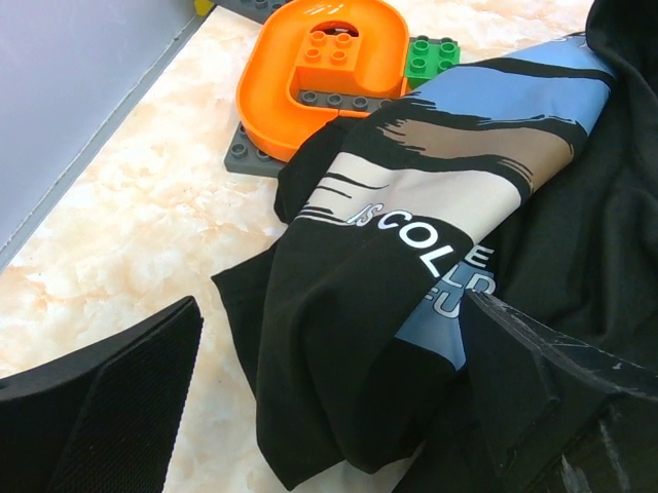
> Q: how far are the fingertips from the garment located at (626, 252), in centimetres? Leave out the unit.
10.8
